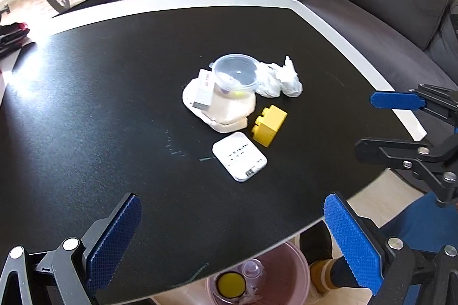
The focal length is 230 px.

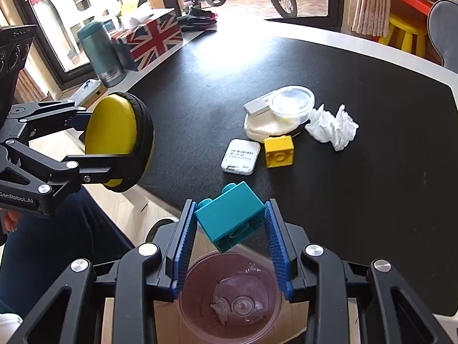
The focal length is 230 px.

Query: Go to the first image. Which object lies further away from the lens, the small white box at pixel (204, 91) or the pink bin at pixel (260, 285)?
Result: The pink bin is deeper.
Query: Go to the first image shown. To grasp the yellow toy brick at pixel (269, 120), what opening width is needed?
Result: I'd put it at 1.0 inches.
